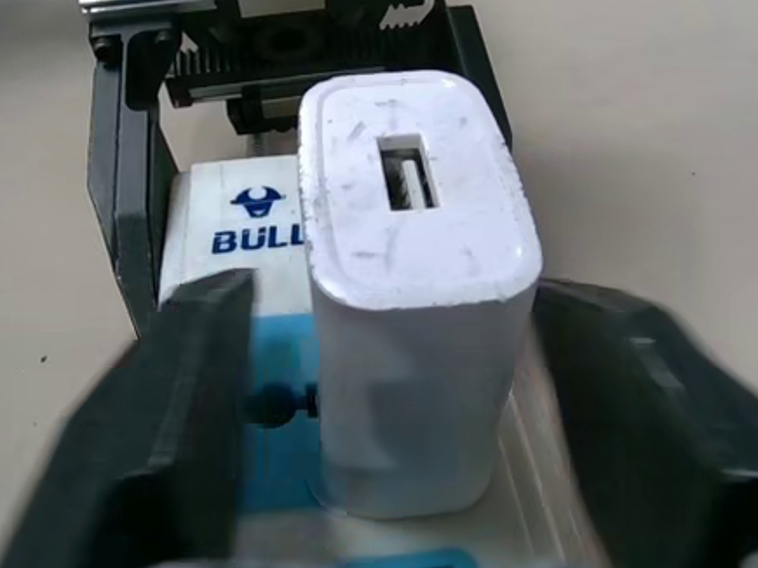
The span of the white charger at (419,283) along its longest direction is 67 mm.
The white charger at (419,283) is approximately 26 mm in width.
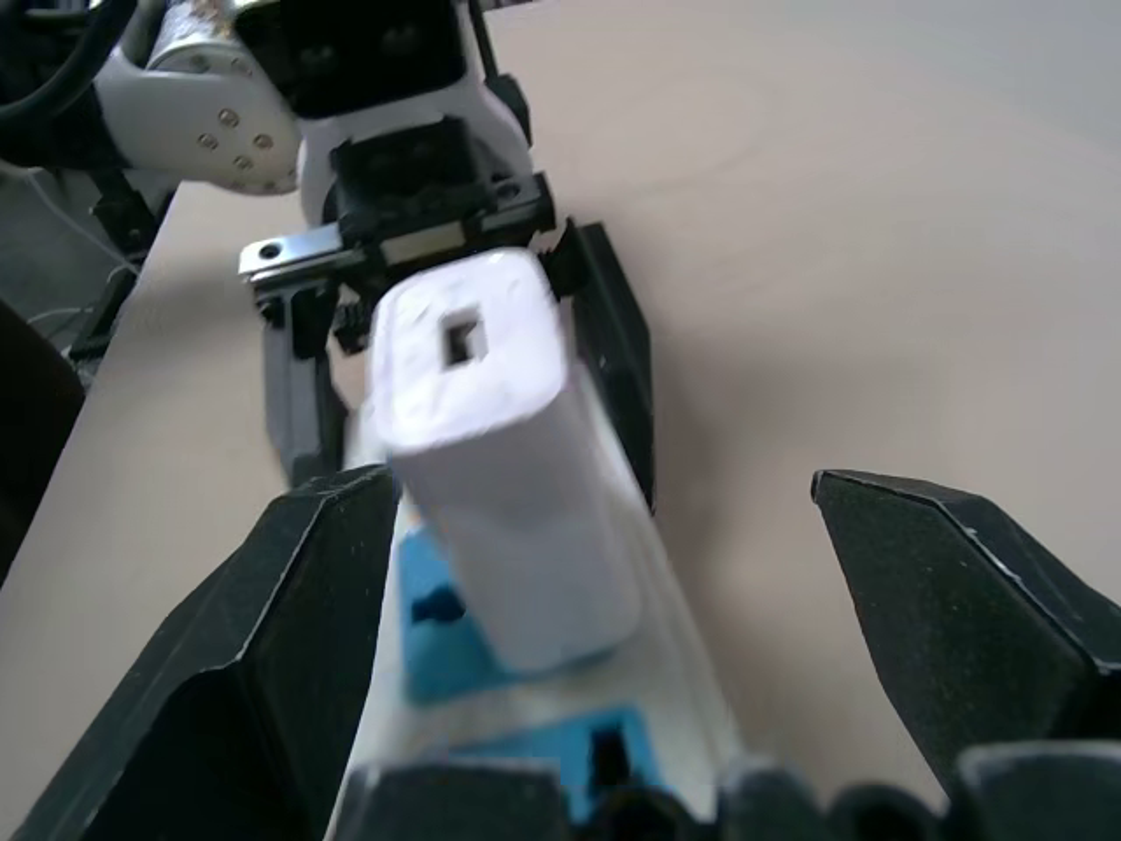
The span of the charger at (500,456) along its longest direction is 70 mm.
The charger at (500,456) is approximately 28 mm in width.
